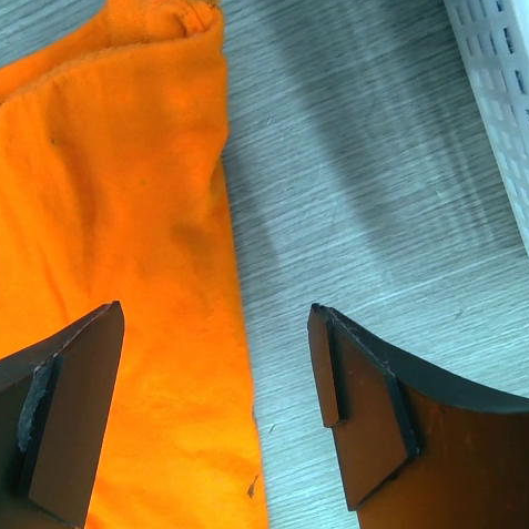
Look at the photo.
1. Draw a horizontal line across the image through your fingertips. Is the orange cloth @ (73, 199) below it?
No.
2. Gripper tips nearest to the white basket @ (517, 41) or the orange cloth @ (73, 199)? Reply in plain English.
Should be the orange cloth.
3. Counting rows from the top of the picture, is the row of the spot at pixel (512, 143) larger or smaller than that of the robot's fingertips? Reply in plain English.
The row number is smaller for the spot at pixel (512, 143).
